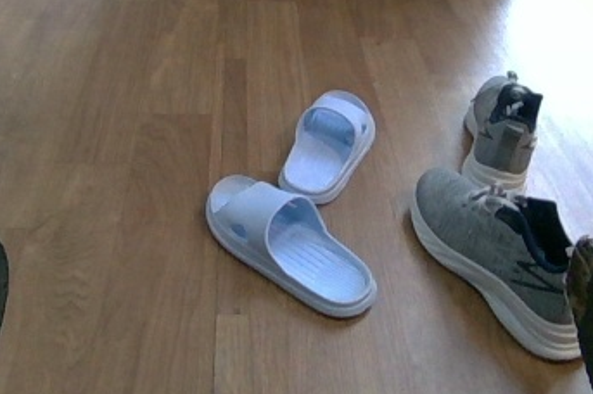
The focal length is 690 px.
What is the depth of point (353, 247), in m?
0.81
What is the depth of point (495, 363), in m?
0.68
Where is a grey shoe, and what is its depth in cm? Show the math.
Pixel: (502, 239)
Opposite edges: (477, 288), (555, 210)
Apparent span = √((555 − 477)² + (288 − 210)²) = 110 px
Physical span ≈ 11.8 cm
Distance = focal length × physical span / apparent span = 690 × 11.8 / 110 = 74.0 cm
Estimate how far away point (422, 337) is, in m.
0.71
